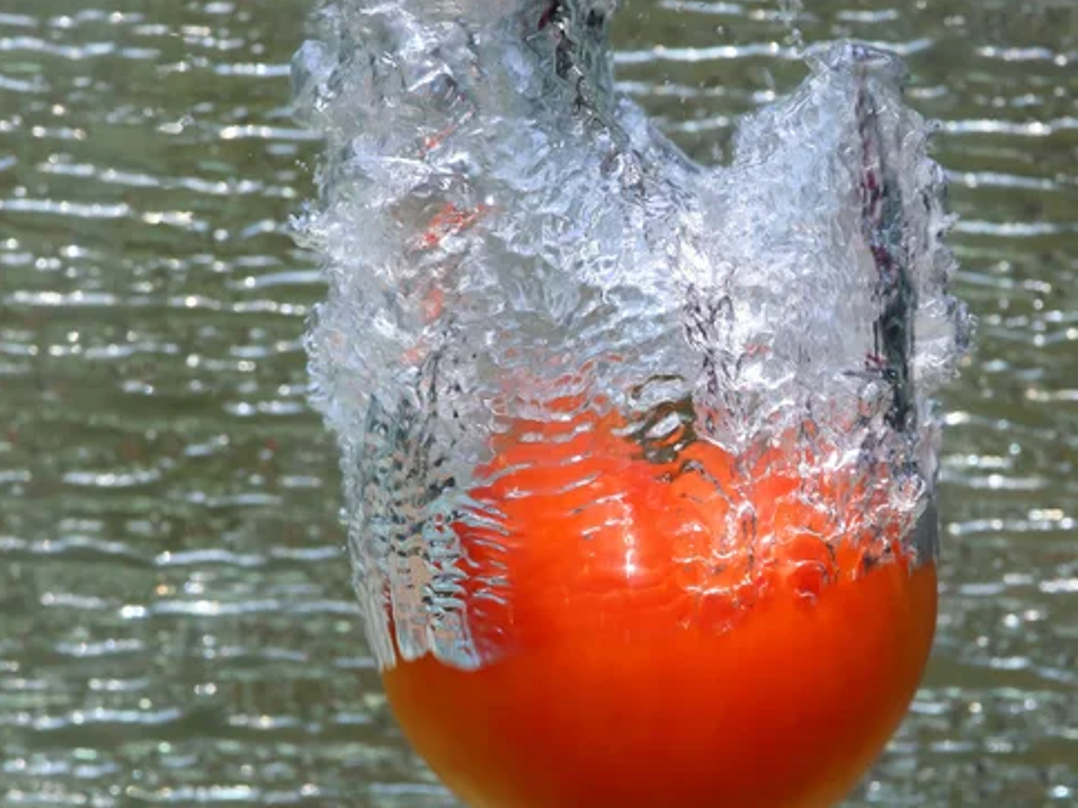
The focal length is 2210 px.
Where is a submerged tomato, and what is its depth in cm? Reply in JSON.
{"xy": [666, 650], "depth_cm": 26.8}
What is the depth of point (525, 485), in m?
0.272
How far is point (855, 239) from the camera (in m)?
0.278
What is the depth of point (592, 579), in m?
0.269
